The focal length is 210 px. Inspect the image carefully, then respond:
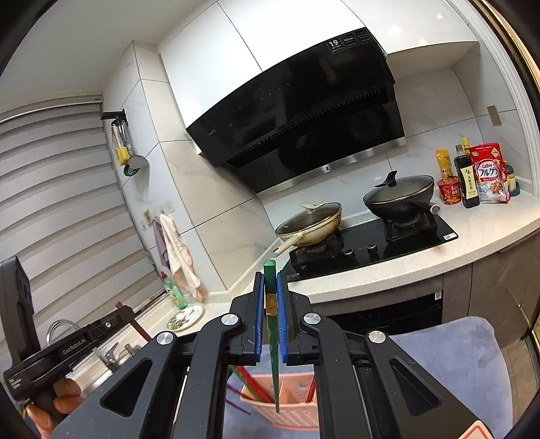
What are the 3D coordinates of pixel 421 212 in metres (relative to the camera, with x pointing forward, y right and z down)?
(0.636, 0.563, -0.056)

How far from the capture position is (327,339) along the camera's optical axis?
2.52 inches

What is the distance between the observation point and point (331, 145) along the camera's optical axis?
0.916 meters

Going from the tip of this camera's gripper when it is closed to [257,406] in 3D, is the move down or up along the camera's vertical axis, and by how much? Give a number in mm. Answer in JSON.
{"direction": "down", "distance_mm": 263}

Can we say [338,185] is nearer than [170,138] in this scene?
No

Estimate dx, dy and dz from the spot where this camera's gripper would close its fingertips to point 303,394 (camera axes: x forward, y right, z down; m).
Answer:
(0.168, 0.059, 0.280)

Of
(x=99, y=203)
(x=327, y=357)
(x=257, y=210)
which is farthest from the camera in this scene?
(x=257, y=210)

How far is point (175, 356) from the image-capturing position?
0.186 feet

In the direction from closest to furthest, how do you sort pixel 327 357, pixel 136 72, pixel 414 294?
pixel 327 357, pixel 414 294, pixel 136 72

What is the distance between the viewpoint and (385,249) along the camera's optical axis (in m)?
0.693

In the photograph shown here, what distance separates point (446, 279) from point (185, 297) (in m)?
1.164

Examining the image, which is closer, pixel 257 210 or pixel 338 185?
pixel 338 185

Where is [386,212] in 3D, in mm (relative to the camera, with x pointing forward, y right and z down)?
(693, 427, -53)

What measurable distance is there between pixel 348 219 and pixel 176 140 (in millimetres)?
972

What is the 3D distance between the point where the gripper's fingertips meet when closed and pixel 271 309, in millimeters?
17

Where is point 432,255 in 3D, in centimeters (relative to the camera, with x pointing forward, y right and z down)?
(51.2, 50.7, 9.0)

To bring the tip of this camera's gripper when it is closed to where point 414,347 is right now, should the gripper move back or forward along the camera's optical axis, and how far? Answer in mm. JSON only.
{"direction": "forward", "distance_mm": 204}

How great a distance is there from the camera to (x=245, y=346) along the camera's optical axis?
0.067m

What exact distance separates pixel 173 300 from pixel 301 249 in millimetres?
718

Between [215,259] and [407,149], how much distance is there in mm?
1082

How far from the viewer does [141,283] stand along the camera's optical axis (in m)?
0.939

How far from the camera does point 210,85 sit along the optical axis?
2.445 feet

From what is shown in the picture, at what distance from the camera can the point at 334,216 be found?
82.7 centimetres

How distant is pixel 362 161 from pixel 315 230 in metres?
0.501

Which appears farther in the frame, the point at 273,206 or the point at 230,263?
the point at 273,206

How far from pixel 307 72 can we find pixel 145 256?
1177 mm

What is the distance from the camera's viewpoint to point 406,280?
0.520m
